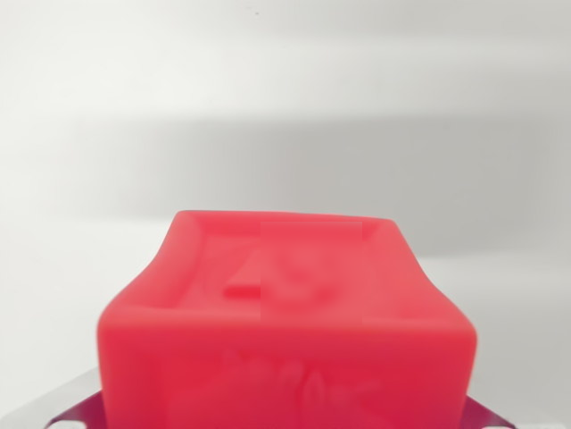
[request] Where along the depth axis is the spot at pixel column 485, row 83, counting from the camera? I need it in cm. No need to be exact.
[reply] 18
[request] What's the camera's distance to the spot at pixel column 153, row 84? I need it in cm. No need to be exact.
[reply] 18
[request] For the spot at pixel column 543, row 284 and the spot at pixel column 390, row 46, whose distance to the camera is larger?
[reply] spot at pixel column 543, row 284
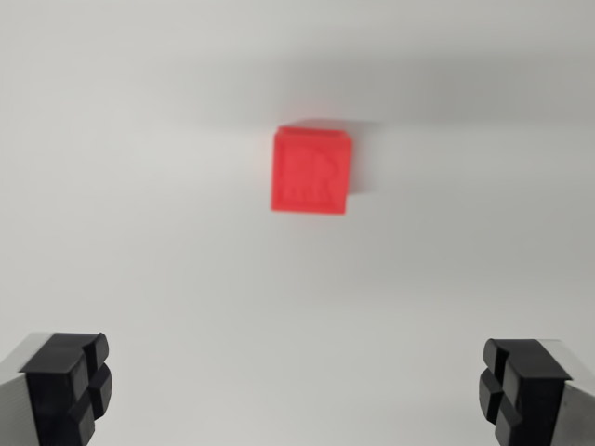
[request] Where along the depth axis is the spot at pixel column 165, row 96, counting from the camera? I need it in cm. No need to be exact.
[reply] 36
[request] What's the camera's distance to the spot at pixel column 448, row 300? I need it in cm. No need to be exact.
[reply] 41
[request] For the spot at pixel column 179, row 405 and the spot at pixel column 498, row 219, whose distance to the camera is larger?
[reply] spot at pixel column 179, row 405
